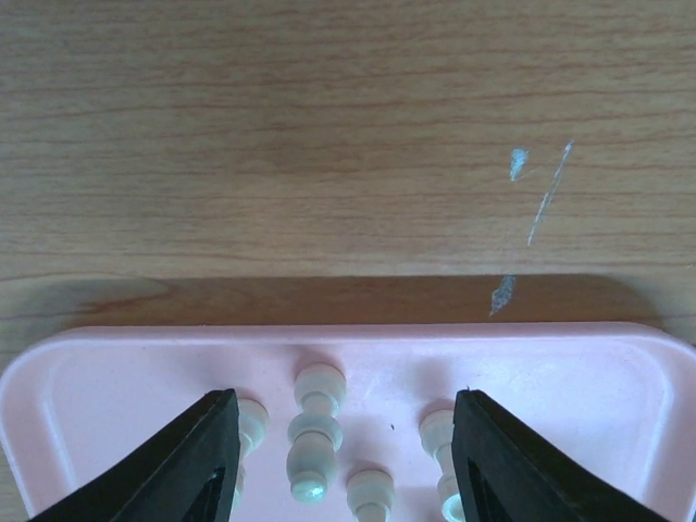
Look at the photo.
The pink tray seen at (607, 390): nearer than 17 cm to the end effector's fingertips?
yes

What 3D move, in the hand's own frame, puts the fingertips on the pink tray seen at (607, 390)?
right: 8.3 cm, down: 2.2 cm, forward: 3.4 cm

